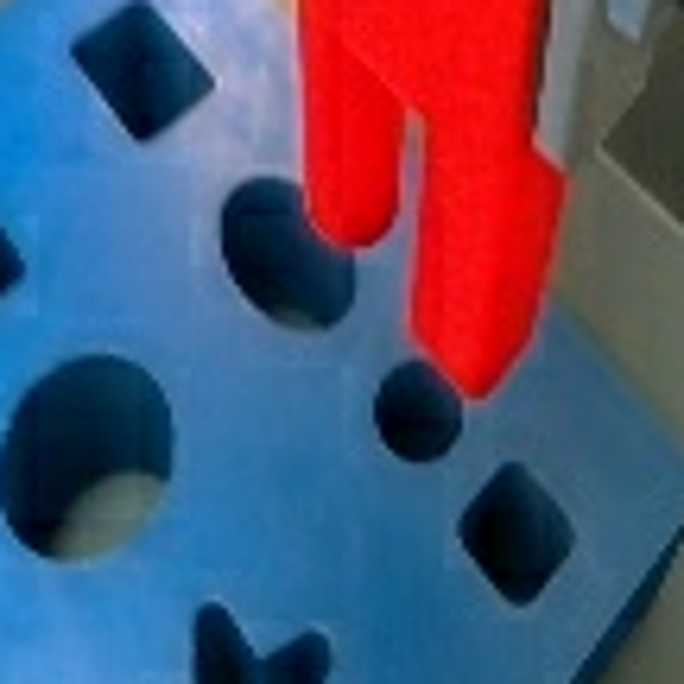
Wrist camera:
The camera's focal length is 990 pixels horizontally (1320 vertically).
So how far away from us is the spot at pixel <617, 414> in this picture? Answer in cm. Reply in plain English.
The camera is 25.7 centimeters from the spot at pixel <617, 414>.
Please estimate how far the spot at pixel <351, 421> lies from the spot at pixel <617, 414>. Answer in cm. Reply in plain English.
Approximately 6.9 centimeters.
Taking the spot at pixel <351, 421> as the closer one, how much farther is the spot at pixel <34, 85>? Answer in cm. Reply in plain English.
Close to 4.8 centimeters.
Give me the range from the camera to the spot at pixel <465, 148>. Answer in cm. Reply in plain English.
Close to 14.5 centimeters.
Quick one: depth of the spot at pixel <224, 421>? Answer in cm. Reply in plain English.
25.7 centimeters.
Which is at a greater distance from the camera, the spot at pixel <3, 47> or the spot at pixel <345, 3>? Reply in plain English.
The spot at pixel <3, 47>.
